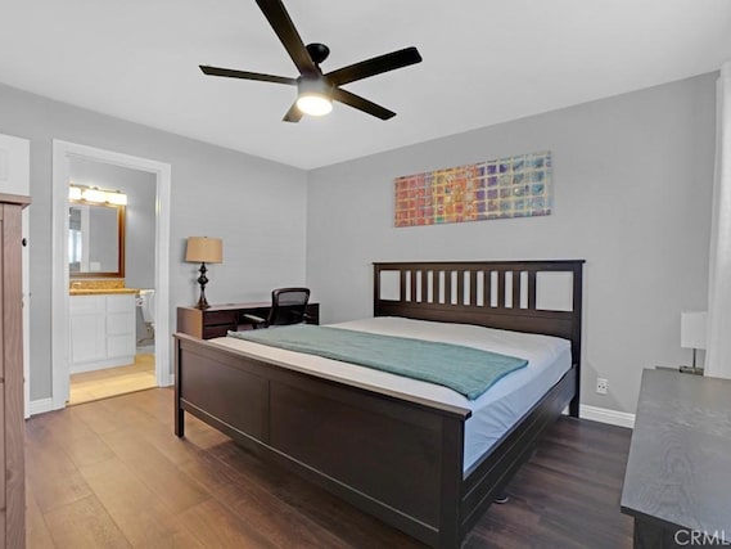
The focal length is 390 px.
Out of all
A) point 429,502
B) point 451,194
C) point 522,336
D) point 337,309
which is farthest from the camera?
point 337,309

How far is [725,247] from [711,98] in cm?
118

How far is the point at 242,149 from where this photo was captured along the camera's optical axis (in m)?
4.47

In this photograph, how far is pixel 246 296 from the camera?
4.65 metres

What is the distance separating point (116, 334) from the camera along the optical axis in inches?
181

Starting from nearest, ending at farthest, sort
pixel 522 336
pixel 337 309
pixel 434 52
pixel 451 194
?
pixel 434 52
pixel 522 336
pixel 451 194
pixel 337 309

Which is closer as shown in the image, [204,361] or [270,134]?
[204,361]

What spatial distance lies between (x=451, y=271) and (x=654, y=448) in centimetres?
272

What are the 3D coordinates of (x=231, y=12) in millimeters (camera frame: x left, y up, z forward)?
(703, 1387, 2080)

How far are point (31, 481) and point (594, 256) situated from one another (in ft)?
12.9

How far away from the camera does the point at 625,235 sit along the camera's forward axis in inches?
112

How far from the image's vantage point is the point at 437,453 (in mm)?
1433

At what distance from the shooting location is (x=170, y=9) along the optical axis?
82.2 inches

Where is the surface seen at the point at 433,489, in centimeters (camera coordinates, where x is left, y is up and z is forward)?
(-26, -81, 144)

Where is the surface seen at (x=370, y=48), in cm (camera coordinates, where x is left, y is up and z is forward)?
(-4, 139, 238)

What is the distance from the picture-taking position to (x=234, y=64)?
2.64 m

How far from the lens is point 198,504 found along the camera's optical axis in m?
1.96

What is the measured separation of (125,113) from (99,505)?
10.1ft

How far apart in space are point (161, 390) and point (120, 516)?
2.12 meters

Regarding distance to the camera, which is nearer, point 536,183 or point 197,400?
point 197,400

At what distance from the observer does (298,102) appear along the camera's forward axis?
2.31 meters

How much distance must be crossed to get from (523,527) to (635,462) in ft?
3.10

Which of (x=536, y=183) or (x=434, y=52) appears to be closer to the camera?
(x=434, y=52)
